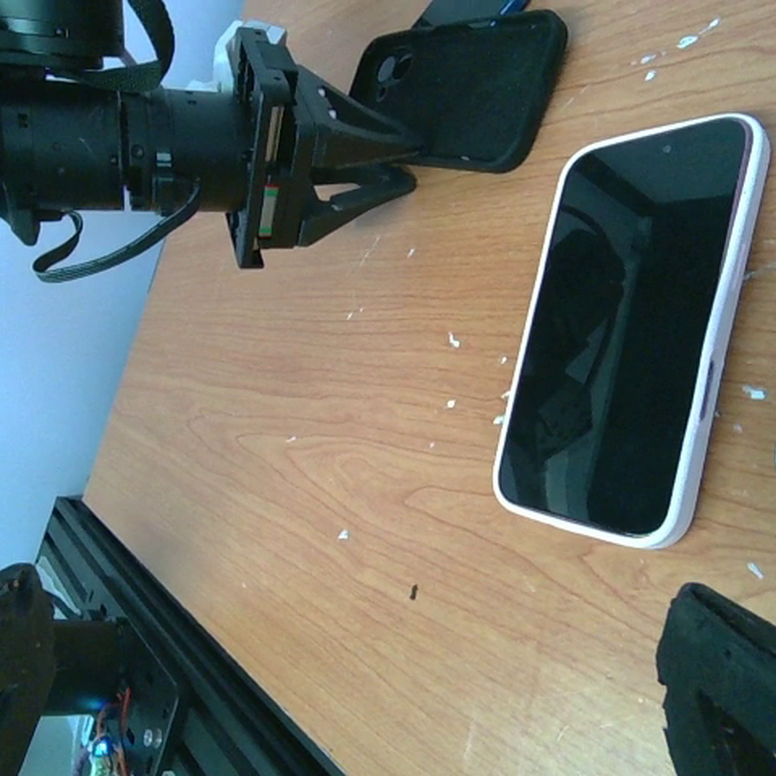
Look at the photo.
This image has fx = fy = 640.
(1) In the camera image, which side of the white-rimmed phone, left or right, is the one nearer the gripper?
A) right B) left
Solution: B
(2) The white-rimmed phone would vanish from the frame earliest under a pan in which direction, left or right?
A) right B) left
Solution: B
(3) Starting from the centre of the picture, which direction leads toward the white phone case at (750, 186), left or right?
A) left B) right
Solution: B
